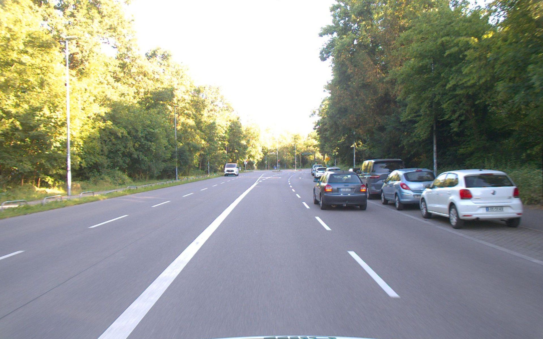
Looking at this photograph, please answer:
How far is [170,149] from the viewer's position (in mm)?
53234

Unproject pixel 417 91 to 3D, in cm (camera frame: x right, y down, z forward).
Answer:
(753, -380, 2429)

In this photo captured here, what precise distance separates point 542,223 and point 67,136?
27116 mm

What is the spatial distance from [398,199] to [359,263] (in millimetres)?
10055

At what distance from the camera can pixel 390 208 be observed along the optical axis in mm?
17758

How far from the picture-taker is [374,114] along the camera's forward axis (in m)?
35.1

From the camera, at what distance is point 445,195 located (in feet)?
41.6

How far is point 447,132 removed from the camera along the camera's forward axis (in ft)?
81.4

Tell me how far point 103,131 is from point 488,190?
30.1 meters

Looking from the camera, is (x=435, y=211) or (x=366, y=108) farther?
(x=366, y=108)

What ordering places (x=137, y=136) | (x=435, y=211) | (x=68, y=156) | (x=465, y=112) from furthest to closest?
(x=137, y=136), (x=68, y=156), (x=465, y=112), (x=435, y=211)

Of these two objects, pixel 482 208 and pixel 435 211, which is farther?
pixel 435 211

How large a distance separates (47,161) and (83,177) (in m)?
10.5

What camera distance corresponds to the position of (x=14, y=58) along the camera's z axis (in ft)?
86.3

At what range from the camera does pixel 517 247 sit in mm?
9054

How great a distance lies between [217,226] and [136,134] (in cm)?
3060

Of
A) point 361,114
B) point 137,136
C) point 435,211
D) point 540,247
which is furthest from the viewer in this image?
point 137,136

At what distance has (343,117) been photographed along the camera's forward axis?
40270 mm

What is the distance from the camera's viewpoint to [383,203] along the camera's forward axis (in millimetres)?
20049

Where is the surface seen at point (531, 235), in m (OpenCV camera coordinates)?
(5.80, 1.49, 10.37)

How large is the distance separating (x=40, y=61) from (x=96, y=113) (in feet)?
20.2

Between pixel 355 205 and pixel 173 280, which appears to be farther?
pixel 355 205

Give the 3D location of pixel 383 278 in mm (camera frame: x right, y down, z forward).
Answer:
(1525, 1514, 6492)
